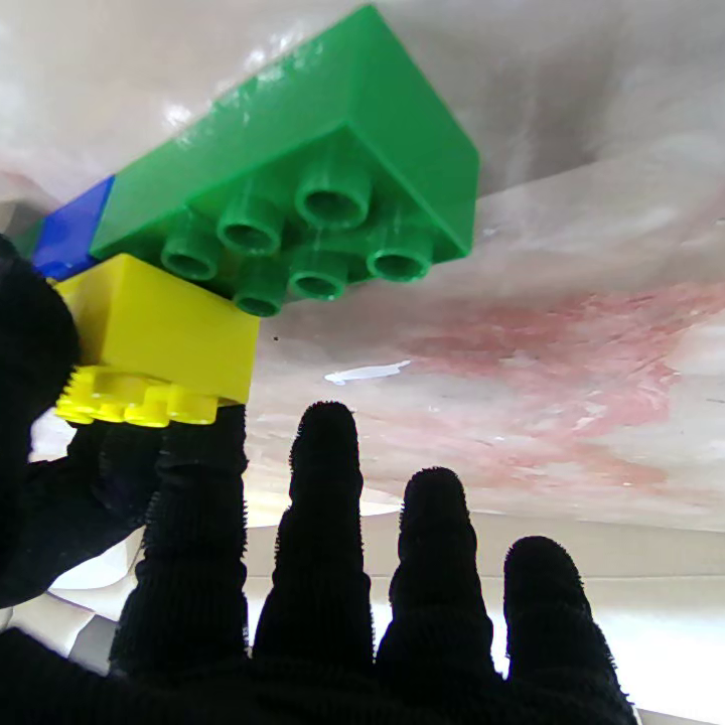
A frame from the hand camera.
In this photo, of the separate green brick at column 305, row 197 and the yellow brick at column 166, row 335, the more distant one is the yellow brick.
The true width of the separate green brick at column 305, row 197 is 2 inches.
